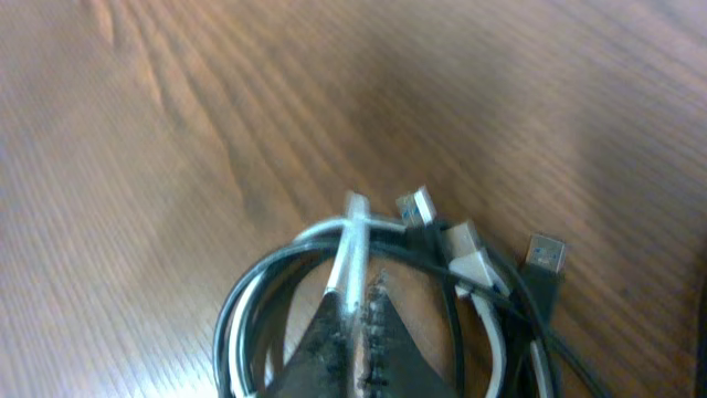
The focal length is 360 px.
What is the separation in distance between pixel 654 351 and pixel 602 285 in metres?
0.03

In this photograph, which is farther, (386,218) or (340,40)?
(340,40)

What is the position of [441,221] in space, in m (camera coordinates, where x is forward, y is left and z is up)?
(0.152, -0.039, -0.010)

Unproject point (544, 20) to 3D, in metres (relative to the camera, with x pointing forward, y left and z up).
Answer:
(0.188, -0.103, 0.093)

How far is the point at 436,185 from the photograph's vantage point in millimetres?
165

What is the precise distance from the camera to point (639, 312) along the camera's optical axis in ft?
0.44

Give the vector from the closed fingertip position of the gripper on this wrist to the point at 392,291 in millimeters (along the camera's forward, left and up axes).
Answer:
(56, -18, -5)

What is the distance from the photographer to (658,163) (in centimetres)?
15.2

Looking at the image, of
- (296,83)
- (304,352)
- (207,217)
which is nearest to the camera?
(304,352)

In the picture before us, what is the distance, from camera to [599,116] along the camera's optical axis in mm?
164

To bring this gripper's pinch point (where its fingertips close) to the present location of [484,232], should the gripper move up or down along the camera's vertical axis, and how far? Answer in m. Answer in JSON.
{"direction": "up", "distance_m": 0.020}

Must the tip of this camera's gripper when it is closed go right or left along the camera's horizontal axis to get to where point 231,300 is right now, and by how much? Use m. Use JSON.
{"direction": "left", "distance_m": 0.048}

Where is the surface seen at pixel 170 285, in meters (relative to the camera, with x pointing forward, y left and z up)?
(0.169, 0.085, -0.042)

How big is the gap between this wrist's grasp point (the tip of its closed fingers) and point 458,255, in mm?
62

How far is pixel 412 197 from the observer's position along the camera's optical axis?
150mm

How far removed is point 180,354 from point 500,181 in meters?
0.16

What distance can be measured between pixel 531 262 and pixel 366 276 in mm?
67

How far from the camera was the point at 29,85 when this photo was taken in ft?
0.78

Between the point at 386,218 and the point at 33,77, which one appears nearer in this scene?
the point at 386,218

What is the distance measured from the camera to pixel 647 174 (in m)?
0.15

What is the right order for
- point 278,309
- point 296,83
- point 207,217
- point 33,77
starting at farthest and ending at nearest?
point 33,77 > point 296,83 > point 207,217 > point 278,309

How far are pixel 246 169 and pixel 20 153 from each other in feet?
0.50

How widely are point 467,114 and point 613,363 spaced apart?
0.386 feet

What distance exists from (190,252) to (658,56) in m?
0.24

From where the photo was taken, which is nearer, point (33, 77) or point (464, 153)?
point (464, 153)

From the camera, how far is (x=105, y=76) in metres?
0.23

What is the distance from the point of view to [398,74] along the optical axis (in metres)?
0.19
